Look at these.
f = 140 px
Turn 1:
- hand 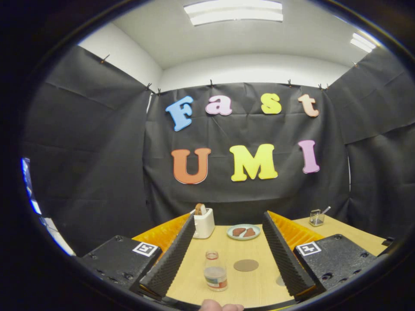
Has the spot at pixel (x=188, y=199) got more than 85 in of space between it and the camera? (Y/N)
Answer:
N
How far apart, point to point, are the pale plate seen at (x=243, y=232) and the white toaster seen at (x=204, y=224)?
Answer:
8.3 in
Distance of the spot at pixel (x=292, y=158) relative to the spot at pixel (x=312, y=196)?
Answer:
15.8 in
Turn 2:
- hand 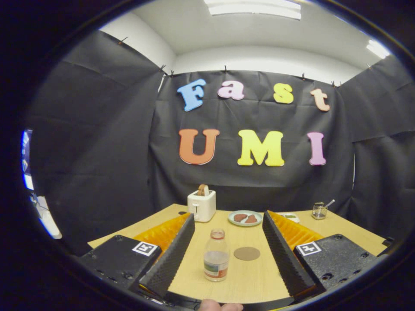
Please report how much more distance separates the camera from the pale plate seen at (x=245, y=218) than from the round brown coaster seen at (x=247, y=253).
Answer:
10.9 in
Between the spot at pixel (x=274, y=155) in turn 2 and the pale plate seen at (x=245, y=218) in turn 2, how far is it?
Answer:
22.6 in
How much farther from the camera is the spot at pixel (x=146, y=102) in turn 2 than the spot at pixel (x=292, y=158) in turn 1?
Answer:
6.3 in
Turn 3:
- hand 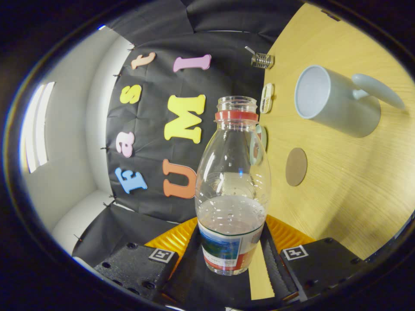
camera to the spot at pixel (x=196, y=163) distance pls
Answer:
37.7 in
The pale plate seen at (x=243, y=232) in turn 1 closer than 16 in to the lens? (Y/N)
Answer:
N
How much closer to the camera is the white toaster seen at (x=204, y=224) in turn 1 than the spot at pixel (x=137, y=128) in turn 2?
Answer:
15.0 in
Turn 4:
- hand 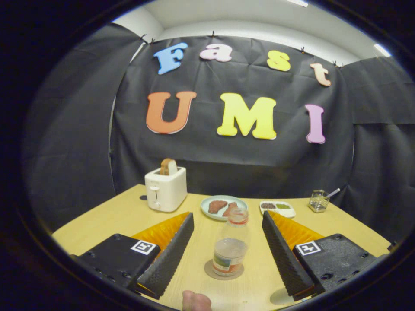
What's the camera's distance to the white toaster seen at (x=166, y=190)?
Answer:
18.6 in
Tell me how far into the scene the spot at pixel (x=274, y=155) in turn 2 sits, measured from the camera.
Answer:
37.4 in
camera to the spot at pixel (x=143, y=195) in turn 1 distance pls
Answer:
40.7 in
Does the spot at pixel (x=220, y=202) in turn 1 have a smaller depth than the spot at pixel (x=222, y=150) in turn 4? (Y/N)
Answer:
N
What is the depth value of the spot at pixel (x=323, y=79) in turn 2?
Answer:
41.9 in
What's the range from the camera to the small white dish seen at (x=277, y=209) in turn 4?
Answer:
19.7 in
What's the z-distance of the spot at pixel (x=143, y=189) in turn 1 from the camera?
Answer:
41.3 in
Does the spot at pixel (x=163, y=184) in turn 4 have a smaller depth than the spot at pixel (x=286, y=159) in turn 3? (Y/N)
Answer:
N
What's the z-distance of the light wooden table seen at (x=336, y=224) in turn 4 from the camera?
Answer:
12.5 in
